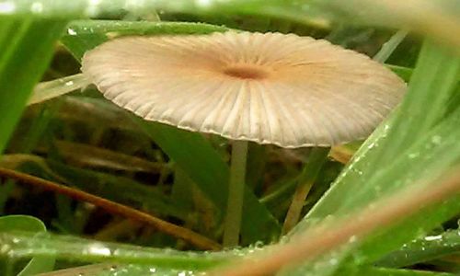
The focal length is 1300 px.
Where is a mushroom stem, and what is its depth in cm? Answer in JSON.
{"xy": [235, 193], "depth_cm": 9.4}
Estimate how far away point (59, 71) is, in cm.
11.9
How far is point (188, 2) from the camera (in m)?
0.05
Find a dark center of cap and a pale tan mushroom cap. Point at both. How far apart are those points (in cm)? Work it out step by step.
Dark center of cap: at (246, 72), depth ≈ 9.1 cm
Pale tan mushroom cap: at (247, 86), depth ≈ 8.8 cm
Gap in the image plane ≈ 0.1 cm
Depth gap = 9.1 − 8.8 = 0.3 cm
Total distance = √(gap in the image plane² + depth gap²) = √(0.1² + 0.3²) = 0.3 cm
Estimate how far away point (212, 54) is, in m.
0.09
